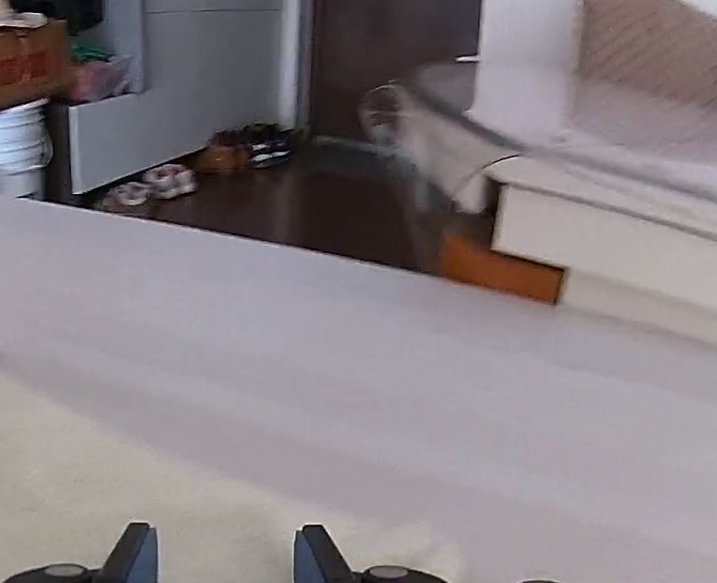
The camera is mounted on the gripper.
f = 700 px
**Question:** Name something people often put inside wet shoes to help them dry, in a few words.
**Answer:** Crumpled newspaper

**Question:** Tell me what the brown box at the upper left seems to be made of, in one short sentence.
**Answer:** It seems to be made of cardboard.

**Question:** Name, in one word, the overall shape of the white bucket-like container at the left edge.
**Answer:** Cylindrical

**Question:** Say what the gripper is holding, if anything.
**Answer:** The gripper isn't holding anything; its jaws are open and empty.

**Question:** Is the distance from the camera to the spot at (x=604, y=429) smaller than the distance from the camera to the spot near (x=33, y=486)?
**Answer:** no

